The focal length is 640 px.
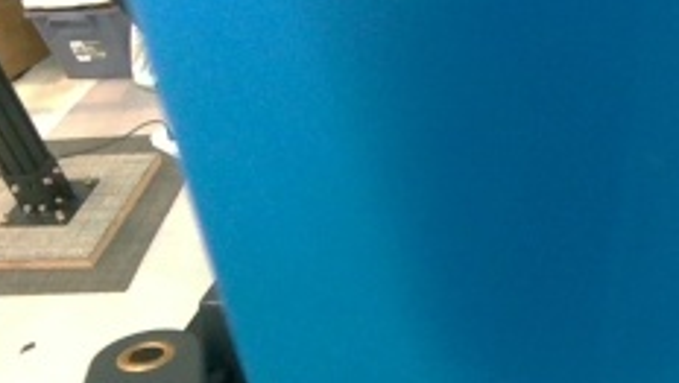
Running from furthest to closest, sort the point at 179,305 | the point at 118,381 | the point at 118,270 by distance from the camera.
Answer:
the point at 118,270 → the point at 179,305 → the point at 118,381

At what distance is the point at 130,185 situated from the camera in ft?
5.59

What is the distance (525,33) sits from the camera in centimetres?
3.9

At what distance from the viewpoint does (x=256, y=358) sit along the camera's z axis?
0.195 feet

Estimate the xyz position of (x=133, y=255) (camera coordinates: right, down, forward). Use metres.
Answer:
(-0.447, 0.143, 1.487)

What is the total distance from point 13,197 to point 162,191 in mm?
379

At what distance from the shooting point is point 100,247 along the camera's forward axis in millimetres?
1519

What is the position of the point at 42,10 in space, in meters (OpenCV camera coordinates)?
(-0.930, -0.577, 2.190)

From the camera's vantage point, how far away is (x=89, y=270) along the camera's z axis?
1473 mm

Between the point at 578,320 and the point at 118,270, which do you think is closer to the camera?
the point at 578,320

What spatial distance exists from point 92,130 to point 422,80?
2.08 metres

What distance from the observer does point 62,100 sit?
2.19 m

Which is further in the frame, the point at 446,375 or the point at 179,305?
the point at 179,305

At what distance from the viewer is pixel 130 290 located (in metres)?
1.40

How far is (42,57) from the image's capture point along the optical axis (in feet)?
8.21

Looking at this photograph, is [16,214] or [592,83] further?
[16,214]

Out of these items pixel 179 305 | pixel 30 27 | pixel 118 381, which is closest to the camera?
pixel 118 381

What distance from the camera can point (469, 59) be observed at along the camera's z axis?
0.04 m

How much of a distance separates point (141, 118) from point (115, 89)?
27.0 cm

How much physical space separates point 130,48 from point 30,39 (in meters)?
0.51

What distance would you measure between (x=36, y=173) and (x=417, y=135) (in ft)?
5.55

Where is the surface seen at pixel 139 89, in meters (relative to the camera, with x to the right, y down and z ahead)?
(-0.634, -0.331, 2.179)

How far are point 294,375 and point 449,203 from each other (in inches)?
0.95
